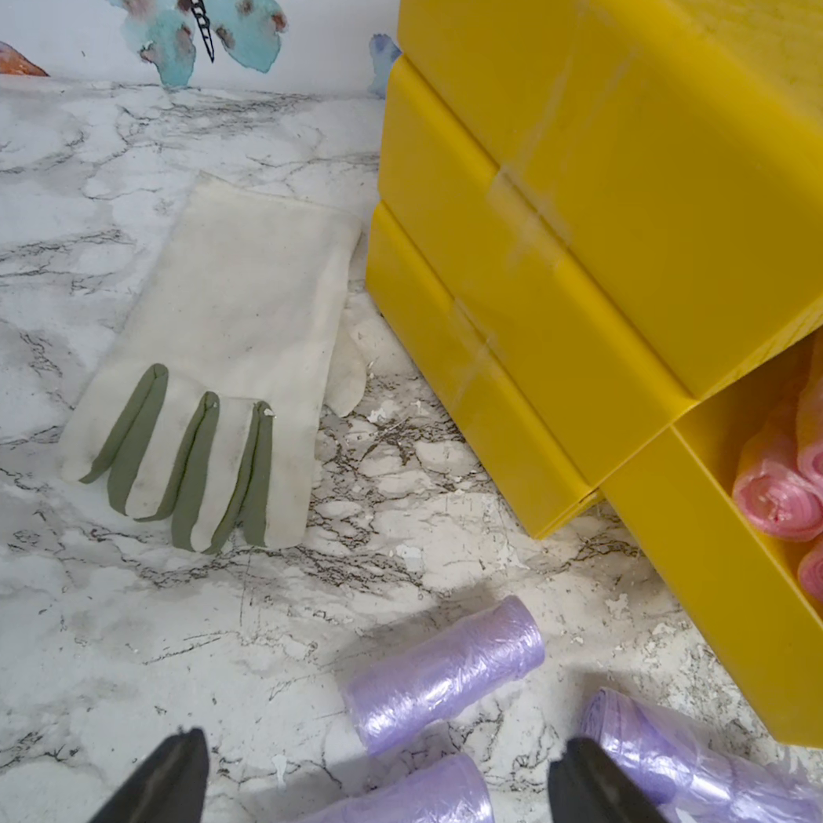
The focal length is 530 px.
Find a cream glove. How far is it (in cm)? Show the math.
Position in the image: (232, 362)
Opposite edges: (115, 342), (324, 395)
Span in the image = sqrt((324 - 115)^2 + (395 - 342)^2) = 216 px
Physical span: about 13.8 cm
Depth = focal length * physical span / span in the image = 530 * 13.8 / 216 = 33.9 cm
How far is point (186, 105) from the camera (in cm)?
44.4
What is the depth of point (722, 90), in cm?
13.8
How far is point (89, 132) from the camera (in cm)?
41.9
